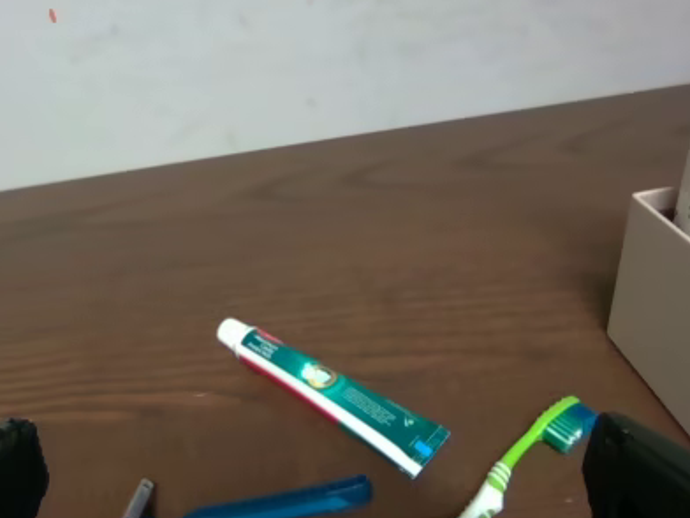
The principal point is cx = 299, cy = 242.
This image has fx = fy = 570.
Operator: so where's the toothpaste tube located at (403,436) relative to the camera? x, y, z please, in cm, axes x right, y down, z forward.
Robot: 5.0, 9.3, 27.5
